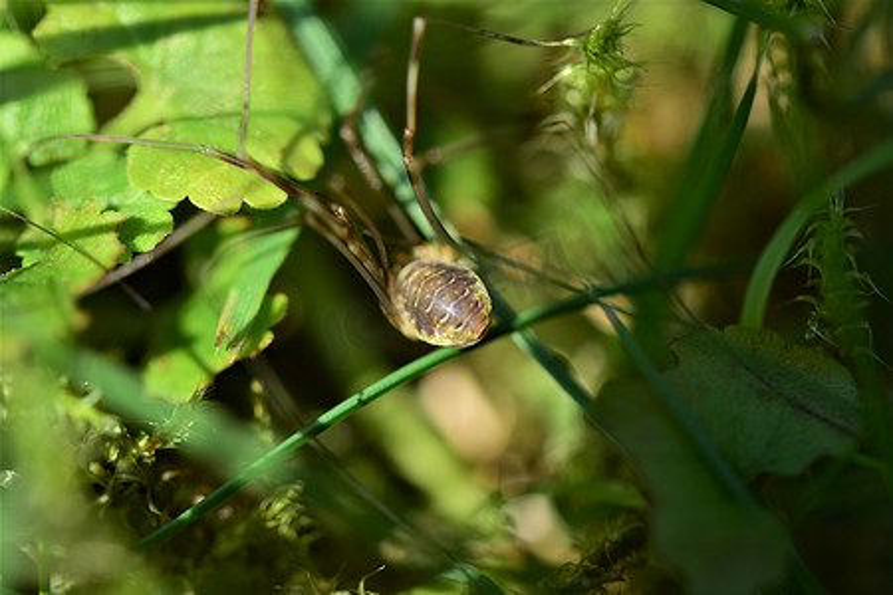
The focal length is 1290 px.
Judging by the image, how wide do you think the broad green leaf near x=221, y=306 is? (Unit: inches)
0.2 inches
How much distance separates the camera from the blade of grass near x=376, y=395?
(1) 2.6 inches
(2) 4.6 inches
(1) 2.6 inches
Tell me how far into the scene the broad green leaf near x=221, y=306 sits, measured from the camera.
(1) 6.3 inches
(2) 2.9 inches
(2) 2.9 inches
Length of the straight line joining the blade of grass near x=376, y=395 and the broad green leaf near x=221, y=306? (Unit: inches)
0.5 inches
